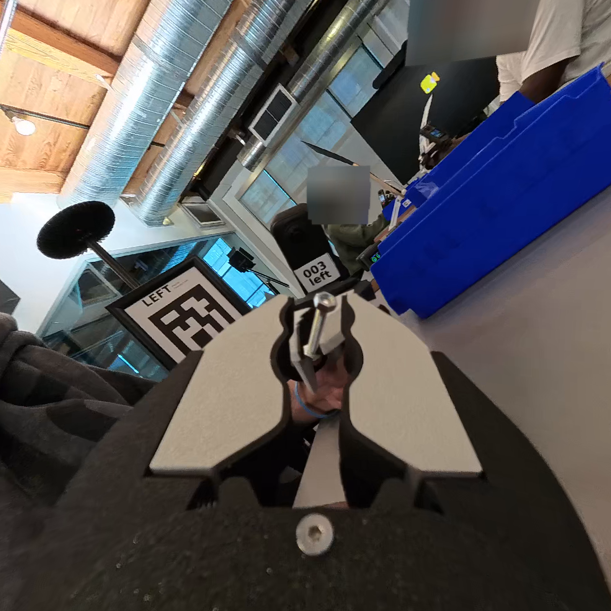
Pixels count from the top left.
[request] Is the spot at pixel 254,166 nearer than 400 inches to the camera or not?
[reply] yes
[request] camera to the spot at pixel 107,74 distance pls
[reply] 2670 millimeters
